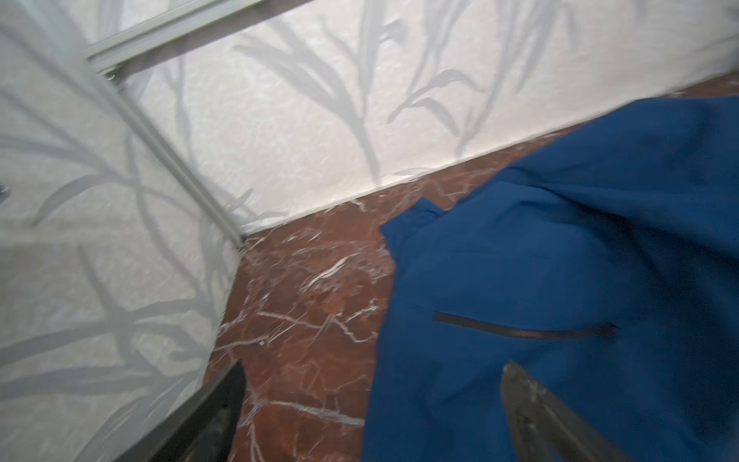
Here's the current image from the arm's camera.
[request] Which is farther away in this picture, the spot at pixel x=487, y=377 or the spot at pixel x=254, y=78?
[reply] spot at pixel x=254, y=78
[request] Which is farther away in this picture, the spot at pixel x=584, y=228 or the spot at pixel x=241, y=274?
[reply] spot at pixel x=241, y=274
[request] Which is farther away in this picture, the spot at pixel x=135, y=288 or the spot at pixel x=96, y=400?
[reply] spot at pixel x=135, y=288
[request] How far does the spot at pixel x=254, y=78 sit from the spot at pixel x=241, y=274 (centimeters)? Number only.
[reply] 36.5
[request] Looking at this photo, what's the depth of the spot at pixel x=305, y=306 (centimeters)? Number only.
[reply] 45.1
